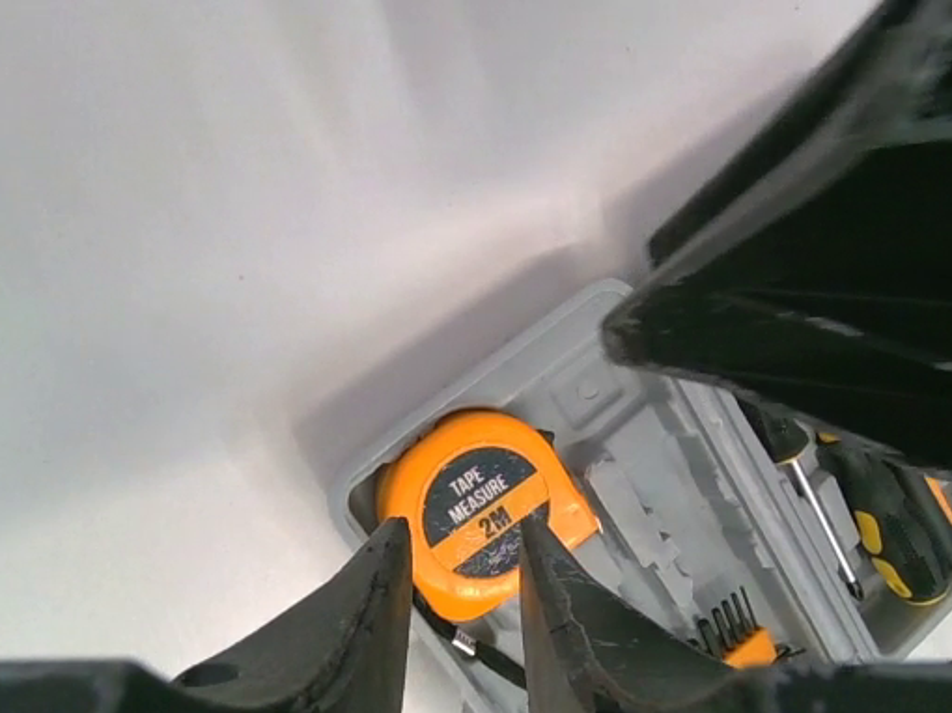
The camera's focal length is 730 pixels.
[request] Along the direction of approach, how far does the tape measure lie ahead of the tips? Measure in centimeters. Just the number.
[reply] 5.2
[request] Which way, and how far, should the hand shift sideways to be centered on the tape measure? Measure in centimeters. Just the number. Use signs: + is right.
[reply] 0.5
